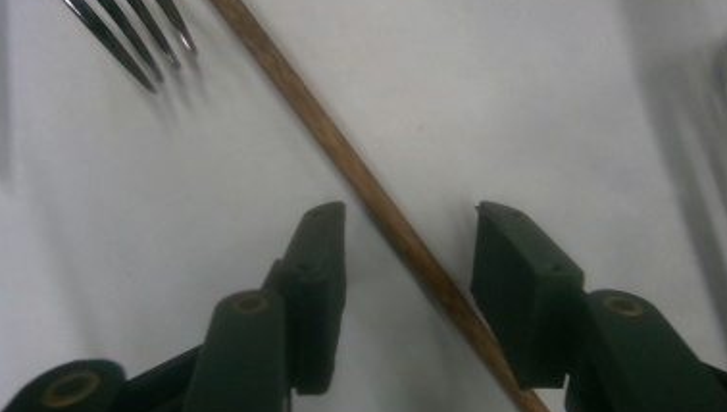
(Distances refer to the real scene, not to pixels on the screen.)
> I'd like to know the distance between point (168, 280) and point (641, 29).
14.5cm
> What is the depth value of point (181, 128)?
11.2cm
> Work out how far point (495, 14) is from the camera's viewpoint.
11.3cm
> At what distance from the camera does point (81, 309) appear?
11.1cm
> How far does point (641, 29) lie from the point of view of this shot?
11.3cm
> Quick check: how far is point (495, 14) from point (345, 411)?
11.4cm
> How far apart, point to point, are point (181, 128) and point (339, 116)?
4.2cm
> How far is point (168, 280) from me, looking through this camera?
11.1cm
